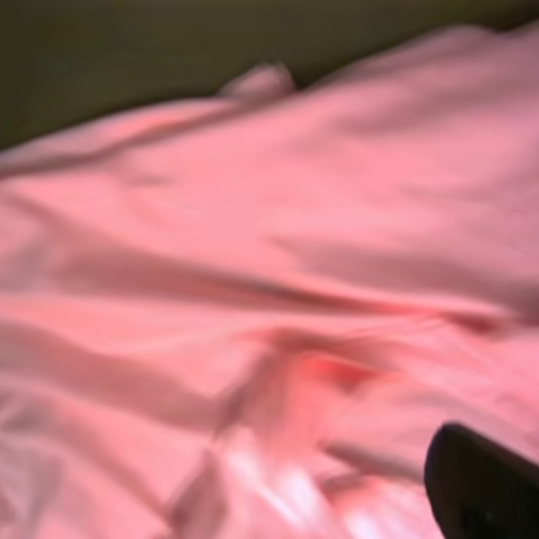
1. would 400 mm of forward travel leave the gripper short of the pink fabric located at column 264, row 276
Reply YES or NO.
NO
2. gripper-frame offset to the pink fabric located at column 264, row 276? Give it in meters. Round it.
right: 0.04 m, down: 0.07 m and forward: 0.22 m
